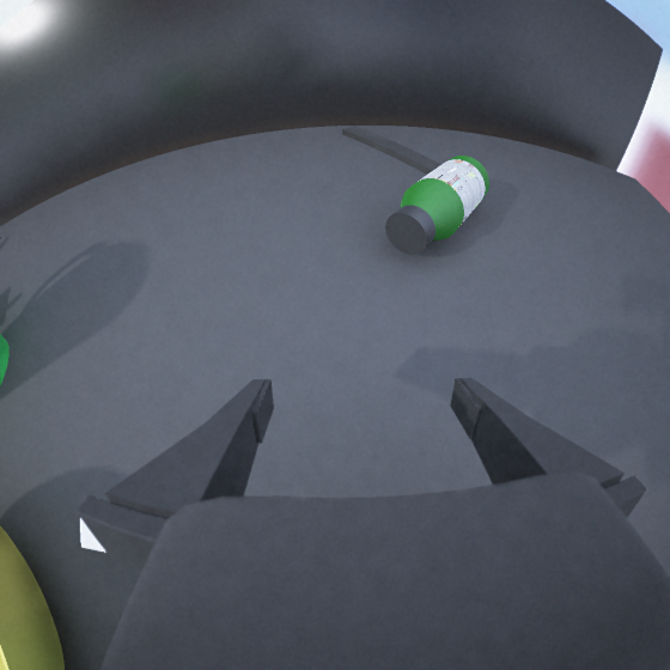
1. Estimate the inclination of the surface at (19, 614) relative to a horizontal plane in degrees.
81
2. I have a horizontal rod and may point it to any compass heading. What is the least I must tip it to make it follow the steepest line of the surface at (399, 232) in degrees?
90
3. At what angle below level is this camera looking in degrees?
57
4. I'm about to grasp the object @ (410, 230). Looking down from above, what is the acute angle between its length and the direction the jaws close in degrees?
51
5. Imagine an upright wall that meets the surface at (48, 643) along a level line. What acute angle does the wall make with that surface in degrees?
27
